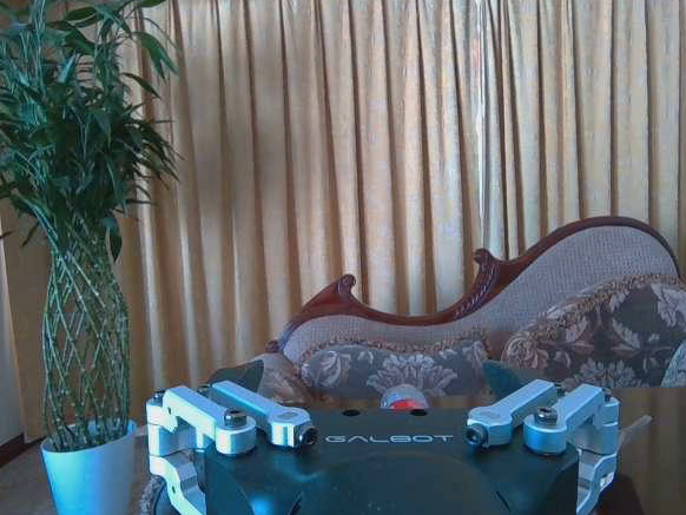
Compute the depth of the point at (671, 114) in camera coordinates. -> 238 cm
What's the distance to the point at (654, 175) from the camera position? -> 239 cm
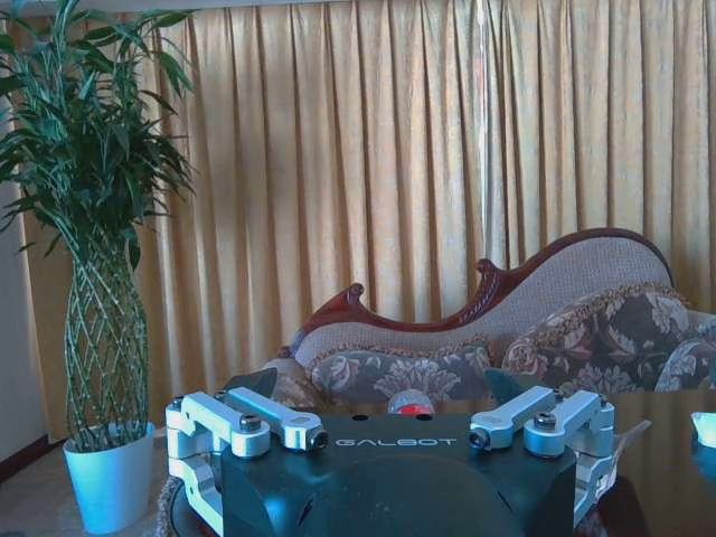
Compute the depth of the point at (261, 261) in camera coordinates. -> 245 cm
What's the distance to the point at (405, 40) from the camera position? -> 235 cm
